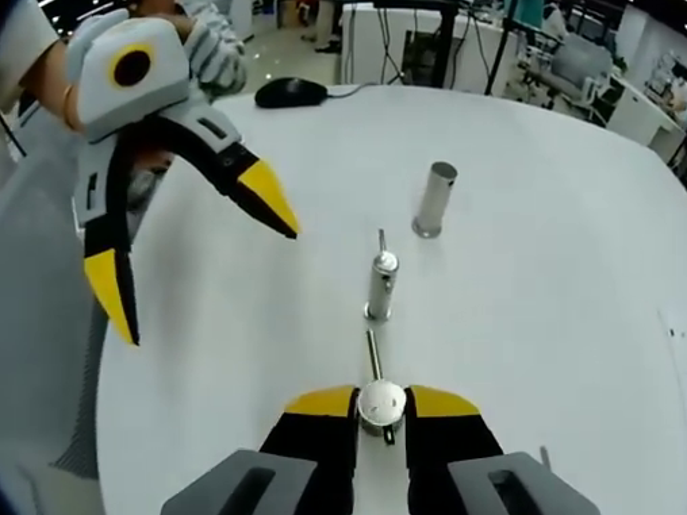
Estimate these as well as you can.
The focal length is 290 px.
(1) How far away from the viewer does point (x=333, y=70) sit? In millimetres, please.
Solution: approximately 2357 millimetres
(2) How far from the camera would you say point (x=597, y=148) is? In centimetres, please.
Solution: approximately 35.9 centimetres
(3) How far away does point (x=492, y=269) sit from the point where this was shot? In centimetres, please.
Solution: approximately 21.3 centimetres
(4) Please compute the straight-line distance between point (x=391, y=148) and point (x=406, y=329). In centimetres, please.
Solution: approximately 21.0 centimetres
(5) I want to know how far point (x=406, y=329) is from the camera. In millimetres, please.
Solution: approximately 188 millimetres
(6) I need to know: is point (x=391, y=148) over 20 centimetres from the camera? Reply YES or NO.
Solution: YES
